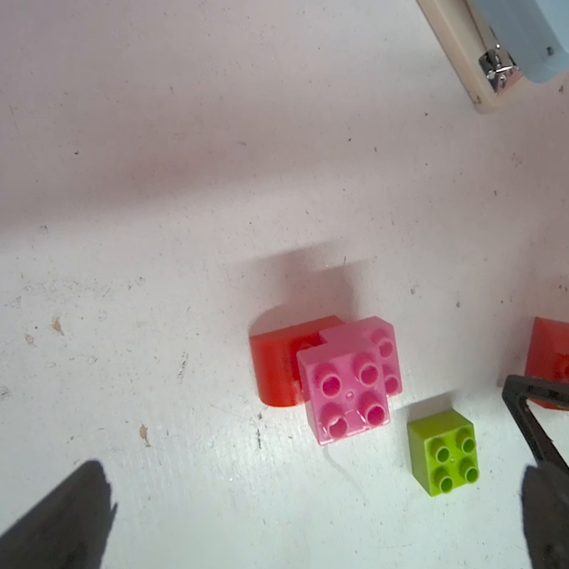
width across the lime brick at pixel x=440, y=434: 36 millimetres
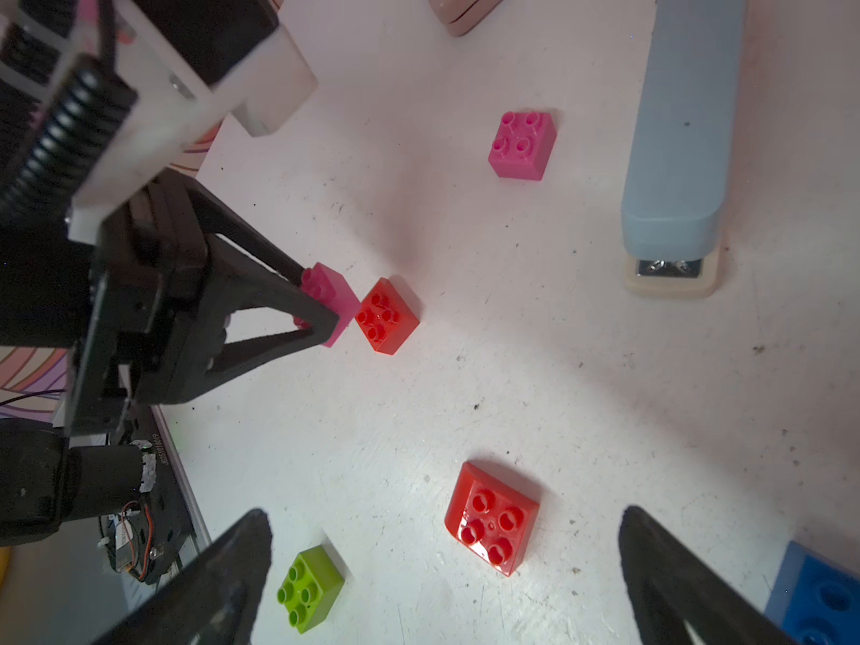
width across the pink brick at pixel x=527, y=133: 35 millimetres
